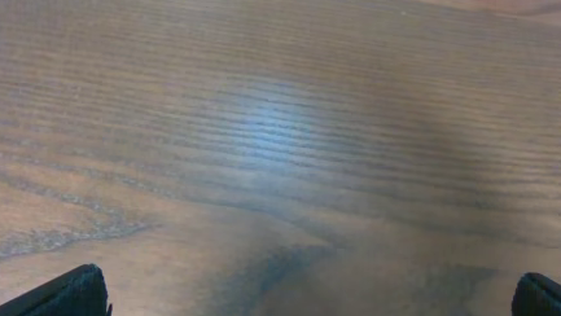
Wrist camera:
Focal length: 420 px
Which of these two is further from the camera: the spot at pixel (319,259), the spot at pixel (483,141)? spot at pixel (483,141)
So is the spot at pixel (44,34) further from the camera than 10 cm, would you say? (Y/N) Y.
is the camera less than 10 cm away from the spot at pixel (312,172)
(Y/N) N.
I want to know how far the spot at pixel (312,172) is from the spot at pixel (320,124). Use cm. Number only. 2.9
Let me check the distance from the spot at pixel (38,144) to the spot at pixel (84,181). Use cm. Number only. 3.1
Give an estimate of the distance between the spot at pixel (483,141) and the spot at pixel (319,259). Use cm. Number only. 11.7
